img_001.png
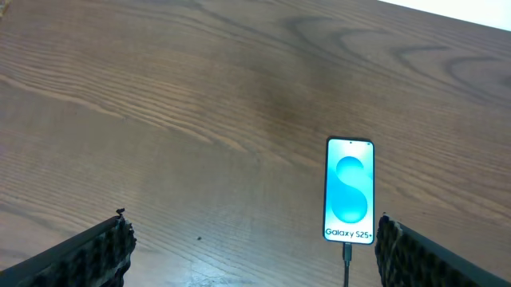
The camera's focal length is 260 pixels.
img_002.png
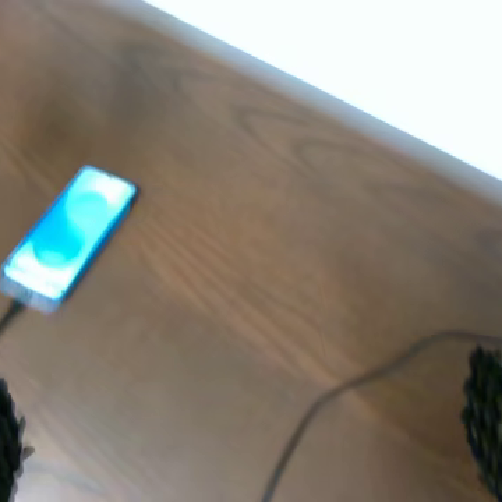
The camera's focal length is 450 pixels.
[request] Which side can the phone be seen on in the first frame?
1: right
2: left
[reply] 1: right
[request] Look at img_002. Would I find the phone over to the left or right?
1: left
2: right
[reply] 1: left
